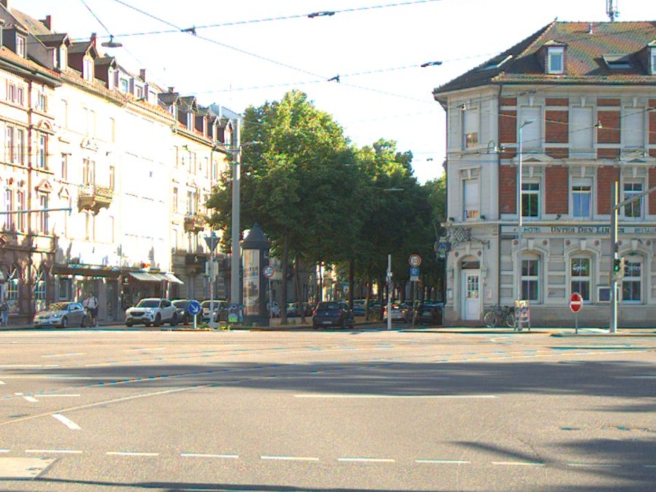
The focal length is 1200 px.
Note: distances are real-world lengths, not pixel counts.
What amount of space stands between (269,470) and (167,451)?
1.30 metres

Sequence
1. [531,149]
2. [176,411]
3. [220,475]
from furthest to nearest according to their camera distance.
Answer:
[531,149]
[176,411]
[220,475]

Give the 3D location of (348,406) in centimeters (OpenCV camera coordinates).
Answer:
(26, 195, 1526)

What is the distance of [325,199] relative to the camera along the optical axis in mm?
69500

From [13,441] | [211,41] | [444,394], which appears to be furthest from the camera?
[211,41]

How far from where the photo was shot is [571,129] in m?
59.1

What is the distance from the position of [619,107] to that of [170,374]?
142 feet

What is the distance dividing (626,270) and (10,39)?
3920 cm

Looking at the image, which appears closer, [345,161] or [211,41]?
[211,41]

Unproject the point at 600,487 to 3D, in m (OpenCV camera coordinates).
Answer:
(2.12, 1.80, 9.49)

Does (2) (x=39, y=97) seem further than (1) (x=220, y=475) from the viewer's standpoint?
Yes

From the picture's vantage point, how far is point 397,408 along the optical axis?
15300 mm

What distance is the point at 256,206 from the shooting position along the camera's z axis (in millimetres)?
68405

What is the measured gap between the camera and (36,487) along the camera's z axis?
852 centimetres

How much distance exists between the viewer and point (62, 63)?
255 ft

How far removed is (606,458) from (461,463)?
5.19 ft

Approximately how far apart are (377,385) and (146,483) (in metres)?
9.78

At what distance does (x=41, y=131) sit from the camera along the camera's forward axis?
242ft

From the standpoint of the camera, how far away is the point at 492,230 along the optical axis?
2307 inches

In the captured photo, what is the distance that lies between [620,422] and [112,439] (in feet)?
20.1

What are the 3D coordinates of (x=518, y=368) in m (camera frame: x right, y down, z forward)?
(3.55, 2.19, 22.65)

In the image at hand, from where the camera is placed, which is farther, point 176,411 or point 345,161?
point 345,161

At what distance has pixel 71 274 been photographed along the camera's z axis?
77.8m
